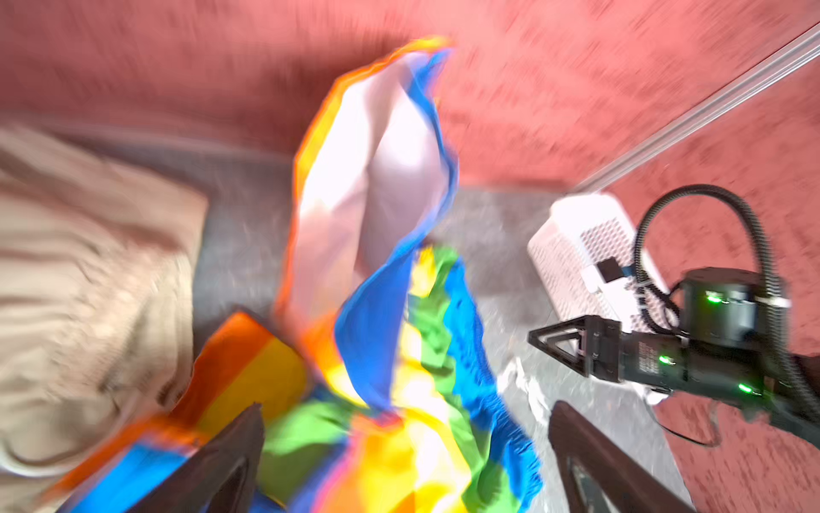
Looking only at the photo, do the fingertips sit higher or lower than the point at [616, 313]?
lower
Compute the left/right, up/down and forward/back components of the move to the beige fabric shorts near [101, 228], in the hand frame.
left: 24.8 centimetres; up: 0.0 centimetres; forward: 16.1 centimetres
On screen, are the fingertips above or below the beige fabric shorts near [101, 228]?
below
